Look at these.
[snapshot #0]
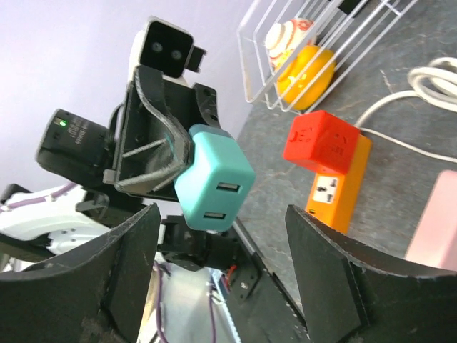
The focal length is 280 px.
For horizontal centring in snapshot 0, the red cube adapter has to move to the left.
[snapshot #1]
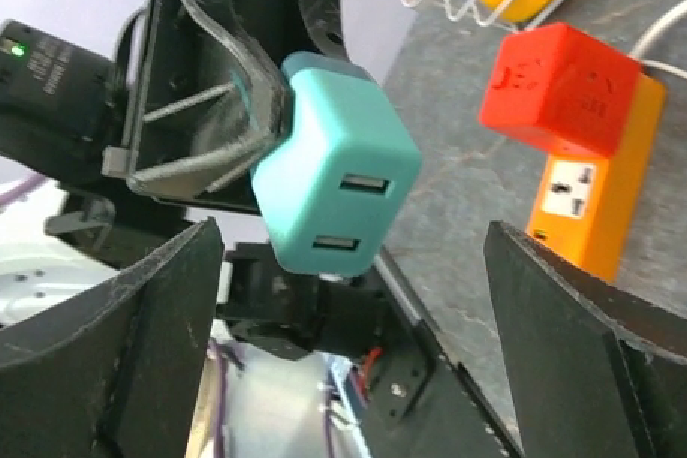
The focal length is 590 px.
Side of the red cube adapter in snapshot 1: right.
